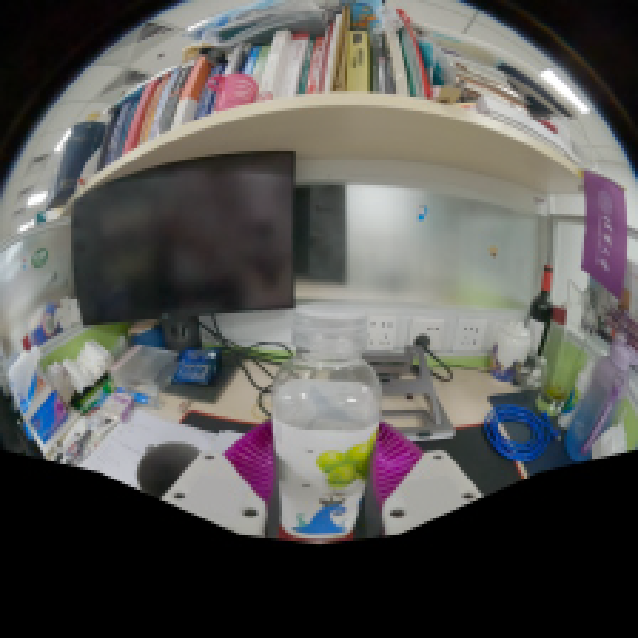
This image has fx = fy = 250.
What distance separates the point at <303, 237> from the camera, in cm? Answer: 51.7cm
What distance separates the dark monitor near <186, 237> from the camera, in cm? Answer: 41.1cm
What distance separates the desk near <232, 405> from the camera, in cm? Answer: 43.4cm
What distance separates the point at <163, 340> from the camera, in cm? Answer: 55.6cm
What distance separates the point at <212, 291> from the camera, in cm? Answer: 46.0cm
